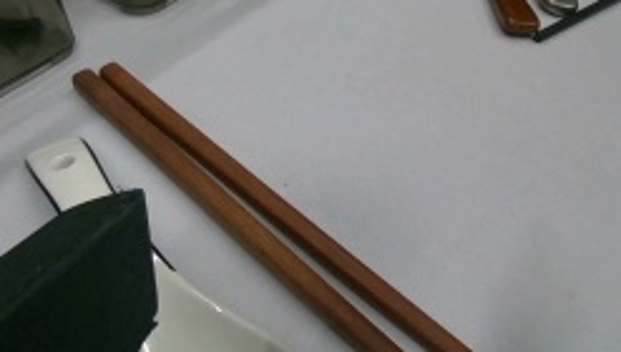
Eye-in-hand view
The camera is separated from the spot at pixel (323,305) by 0.138 metres.
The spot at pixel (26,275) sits 0.065 metres from the camera.
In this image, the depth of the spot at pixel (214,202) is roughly 0.158 metres.
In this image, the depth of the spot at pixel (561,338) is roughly 0.135 metres.
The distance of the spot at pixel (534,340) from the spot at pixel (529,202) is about 0.047 metres.
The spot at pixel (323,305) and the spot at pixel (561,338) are 0.063 metres apart.
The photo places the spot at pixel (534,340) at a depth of 0.135 metres.
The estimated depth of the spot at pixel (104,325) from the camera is 0.076 metres.
